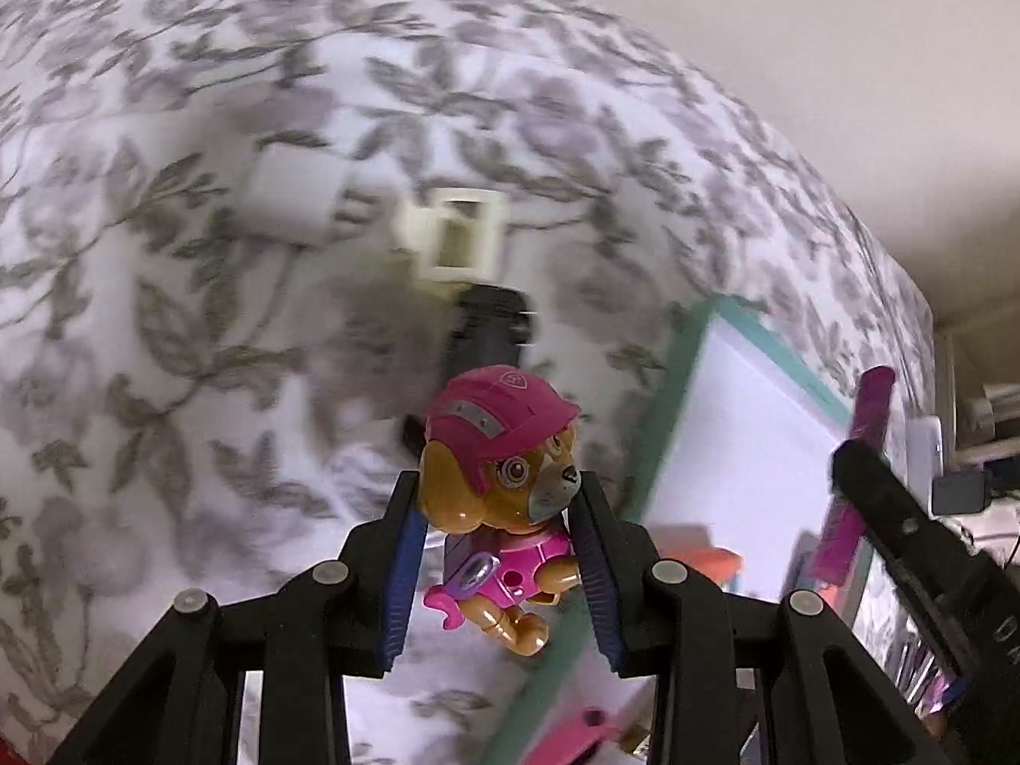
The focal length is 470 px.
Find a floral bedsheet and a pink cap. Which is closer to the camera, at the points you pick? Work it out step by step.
Floral bedsheet: at (135, 400), depth ≈ 16.0 cm
Pink cap: at (493, 413), depth ≈ 9.9 cm
Compare the depths: 9.9 < 16.0
Closer to the camera: pink cap
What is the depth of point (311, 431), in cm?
18.4
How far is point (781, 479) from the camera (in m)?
0.257
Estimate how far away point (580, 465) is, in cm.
21.8
